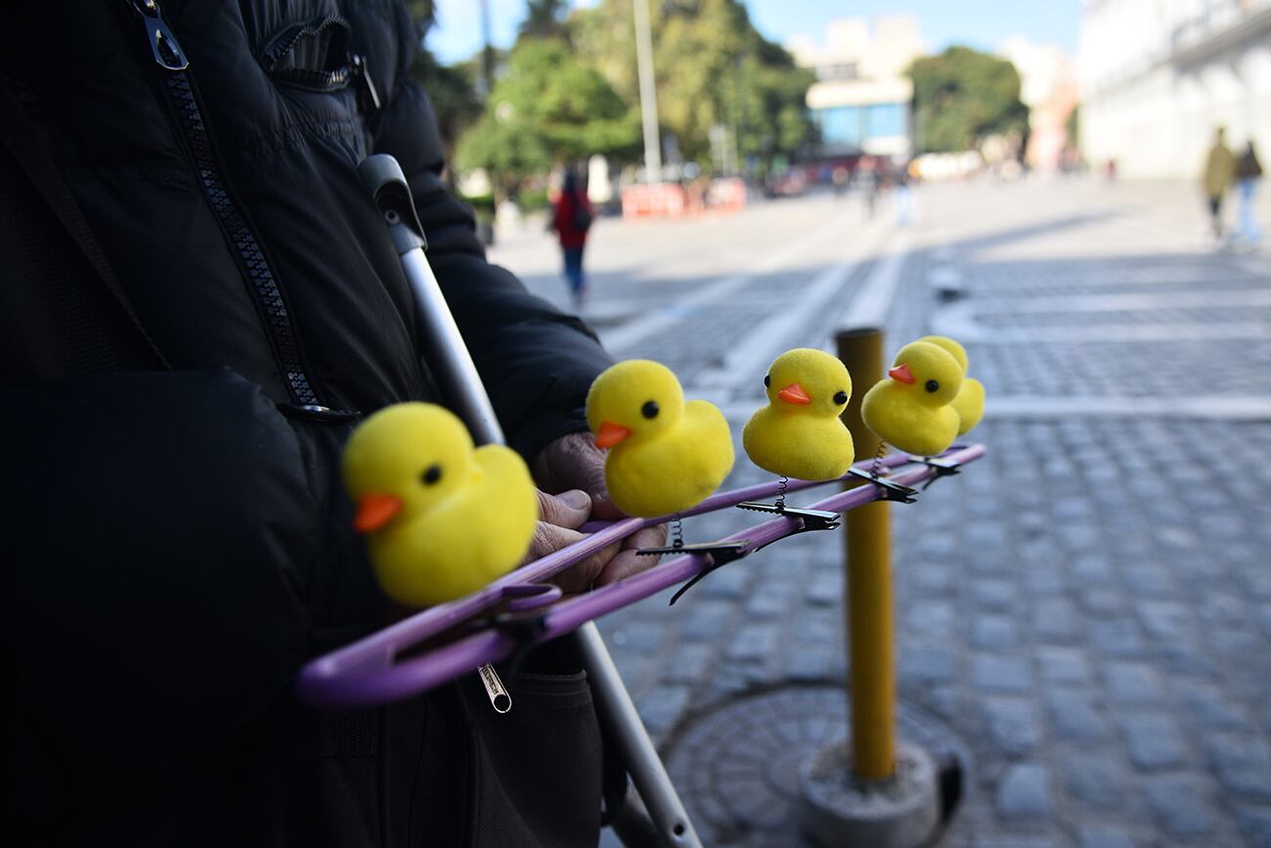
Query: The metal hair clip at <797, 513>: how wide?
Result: Approximately 0.4 inches
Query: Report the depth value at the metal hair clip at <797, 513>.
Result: Approximately 18.6 inches
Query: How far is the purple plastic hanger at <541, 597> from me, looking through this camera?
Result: Approximately 16.7 inches
